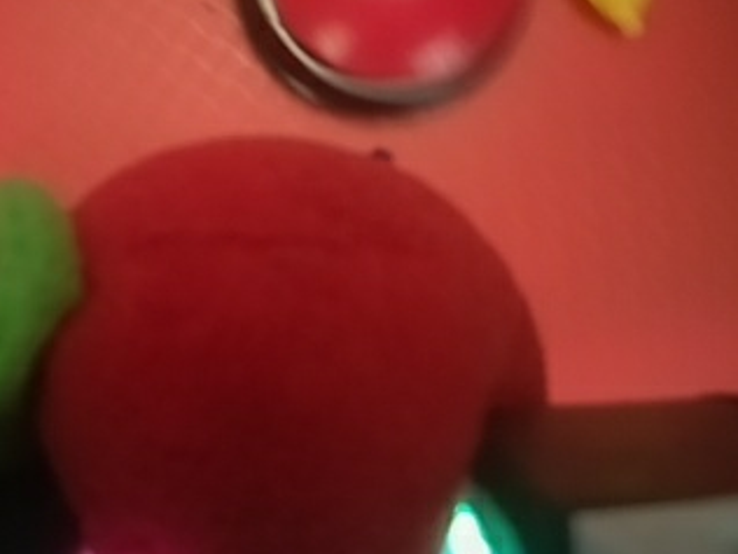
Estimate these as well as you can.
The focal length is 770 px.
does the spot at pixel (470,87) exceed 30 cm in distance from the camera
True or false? false
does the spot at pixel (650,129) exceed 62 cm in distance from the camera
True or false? false
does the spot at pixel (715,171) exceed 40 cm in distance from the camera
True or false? false
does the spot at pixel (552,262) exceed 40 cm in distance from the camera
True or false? false
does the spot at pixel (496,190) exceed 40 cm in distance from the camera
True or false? false
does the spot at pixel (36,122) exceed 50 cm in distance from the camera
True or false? false
